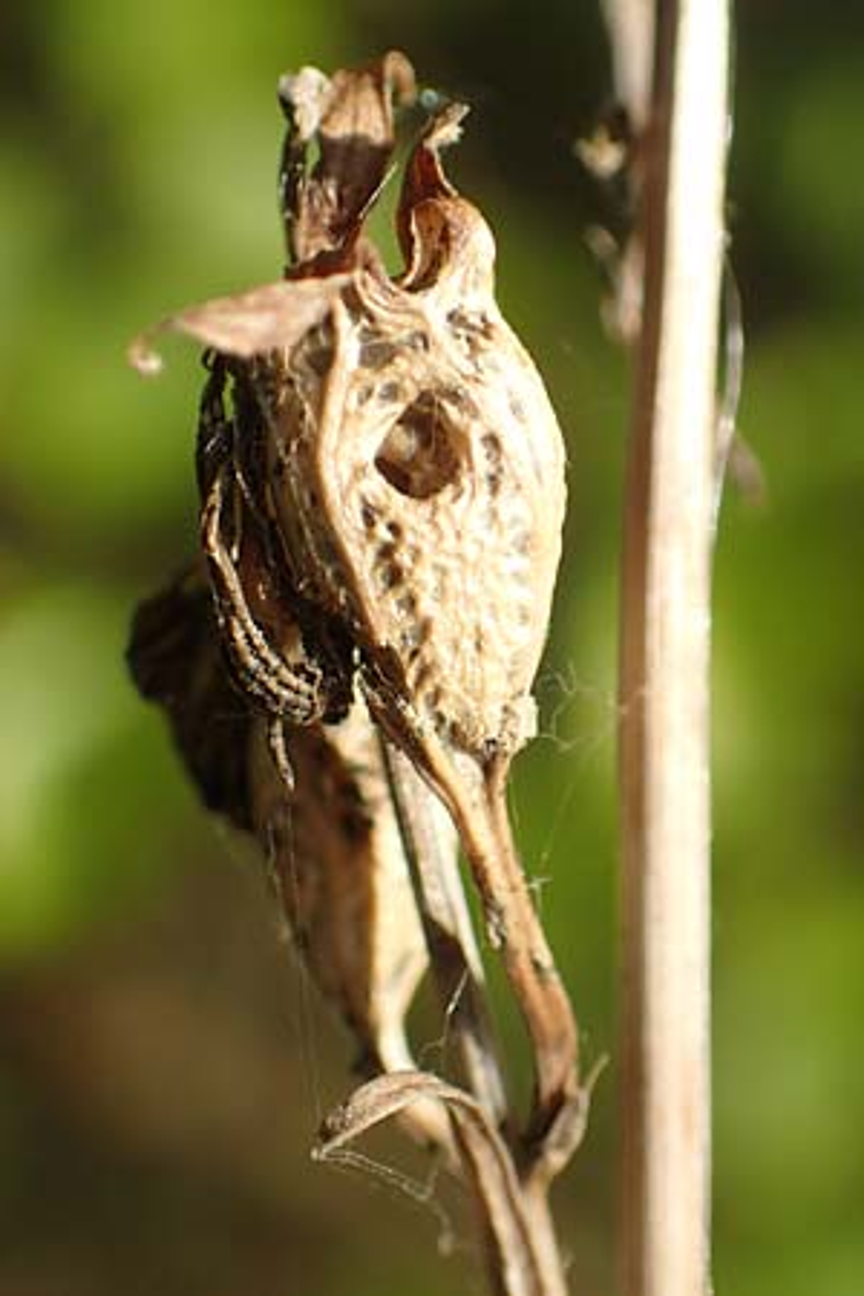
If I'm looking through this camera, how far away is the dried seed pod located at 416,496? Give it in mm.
55
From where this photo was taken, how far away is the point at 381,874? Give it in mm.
61
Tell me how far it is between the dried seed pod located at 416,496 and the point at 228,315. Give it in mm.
5
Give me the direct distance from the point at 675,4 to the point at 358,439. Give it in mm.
12
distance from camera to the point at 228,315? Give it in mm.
52
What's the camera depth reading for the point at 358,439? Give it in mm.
54
